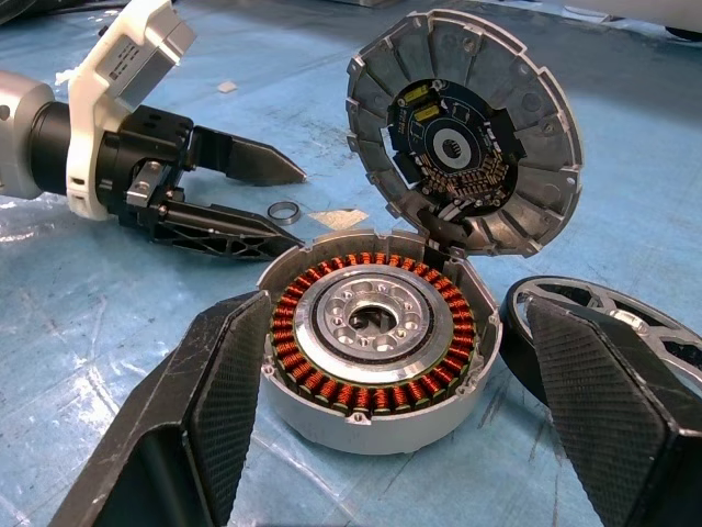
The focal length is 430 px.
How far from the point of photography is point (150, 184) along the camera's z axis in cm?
20.8

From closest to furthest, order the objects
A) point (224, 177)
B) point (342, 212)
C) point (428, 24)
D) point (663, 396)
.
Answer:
point (663, 396) → point (428, 24) → point (342, 212) → point (224, 177)

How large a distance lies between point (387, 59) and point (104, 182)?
0.154 meters

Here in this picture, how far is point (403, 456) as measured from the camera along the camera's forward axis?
0.155m

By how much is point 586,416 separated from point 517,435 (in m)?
0.090

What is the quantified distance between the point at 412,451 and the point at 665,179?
0.863ft

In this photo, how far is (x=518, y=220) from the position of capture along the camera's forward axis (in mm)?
153

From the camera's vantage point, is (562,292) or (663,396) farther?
(562,292)

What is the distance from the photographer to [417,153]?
172mm

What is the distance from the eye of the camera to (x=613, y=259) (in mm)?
231

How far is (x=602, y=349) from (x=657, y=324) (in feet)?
0.421

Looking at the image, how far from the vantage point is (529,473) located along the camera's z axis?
0.490 ft

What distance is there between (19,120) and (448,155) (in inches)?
7.84

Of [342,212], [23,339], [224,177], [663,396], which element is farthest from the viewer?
[224,177]

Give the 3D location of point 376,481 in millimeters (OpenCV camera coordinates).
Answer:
(10, 74, 149)

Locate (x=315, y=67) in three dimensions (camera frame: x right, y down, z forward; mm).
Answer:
(-37, -222, 481)

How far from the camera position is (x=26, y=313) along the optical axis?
21.4cm

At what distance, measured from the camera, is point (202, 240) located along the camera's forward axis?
8.57 inches

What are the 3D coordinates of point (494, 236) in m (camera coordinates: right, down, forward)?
(0.056, -0.011, 0.166)

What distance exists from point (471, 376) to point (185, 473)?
11.5cm

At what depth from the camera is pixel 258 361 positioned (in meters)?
0.092

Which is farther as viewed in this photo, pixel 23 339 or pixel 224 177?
pixel 224 177

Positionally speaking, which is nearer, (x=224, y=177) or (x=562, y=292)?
(x=562, y=292)
